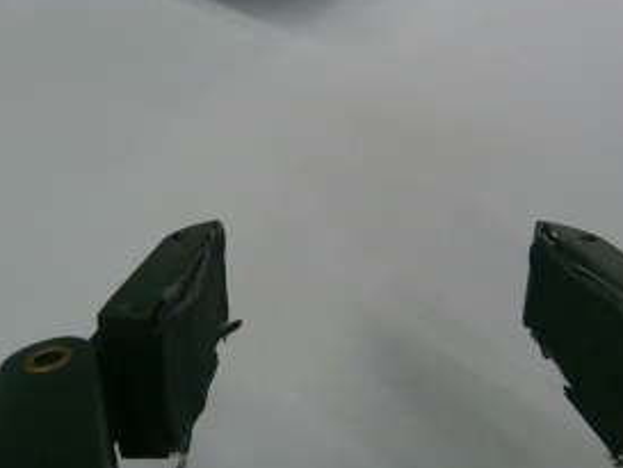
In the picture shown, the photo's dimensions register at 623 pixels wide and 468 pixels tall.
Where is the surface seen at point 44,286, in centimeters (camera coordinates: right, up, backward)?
(-8.9, -1.8, -17.1)

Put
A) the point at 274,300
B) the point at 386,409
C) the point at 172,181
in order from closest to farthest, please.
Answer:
the point at 386,409 → the point at 274,300 → the point at 172,181

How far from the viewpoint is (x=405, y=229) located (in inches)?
6.59

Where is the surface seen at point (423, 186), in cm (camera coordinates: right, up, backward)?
(4.0, 1.7, -17.5)

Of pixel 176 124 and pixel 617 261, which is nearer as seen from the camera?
pixel 617 261

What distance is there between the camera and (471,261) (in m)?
0.158

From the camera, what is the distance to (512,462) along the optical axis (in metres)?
0.128

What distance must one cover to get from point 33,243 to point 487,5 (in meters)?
0.216

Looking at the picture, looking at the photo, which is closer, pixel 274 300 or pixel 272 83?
pixel 274 300

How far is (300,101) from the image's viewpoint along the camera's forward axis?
0.667 feet

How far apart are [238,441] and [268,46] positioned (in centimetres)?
16.6

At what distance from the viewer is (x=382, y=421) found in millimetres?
137

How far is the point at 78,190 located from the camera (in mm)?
191

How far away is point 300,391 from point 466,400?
4.7 centimetres

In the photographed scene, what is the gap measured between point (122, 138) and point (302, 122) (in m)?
0.073

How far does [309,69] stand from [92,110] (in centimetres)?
9.4

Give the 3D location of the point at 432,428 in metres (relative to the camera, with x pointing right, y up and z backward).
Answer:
(0.033, -0.053, -0.134)

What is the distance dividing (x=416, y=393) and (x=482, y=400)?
1.8 centimetres

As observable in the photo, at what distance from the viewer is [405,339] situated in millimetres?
147

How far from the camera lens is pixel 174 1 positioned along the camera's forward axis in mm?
249

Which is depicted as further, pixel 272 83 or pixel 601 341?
pixel 272 83

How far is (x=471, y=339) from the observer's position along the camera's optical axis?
145 mm

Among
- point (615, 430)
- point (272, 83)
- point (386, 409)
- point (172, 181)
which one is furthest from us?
point (272, 83)
